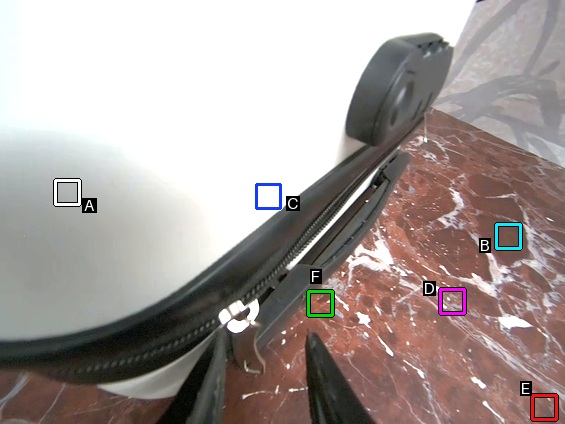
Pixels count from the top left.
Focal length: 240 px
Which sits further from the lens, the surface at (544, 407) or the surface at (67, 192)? the surface at (544, 407)
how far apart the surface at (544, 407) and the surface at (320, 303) about 158 mm
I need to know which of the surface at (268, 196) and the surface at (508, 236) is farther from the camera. the surface at (508, 236)
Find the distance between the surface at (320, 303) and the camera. about 197 mm
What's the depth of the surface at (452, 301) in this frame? about 222 mm
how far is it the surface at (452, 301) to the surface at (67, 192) about 273 mm
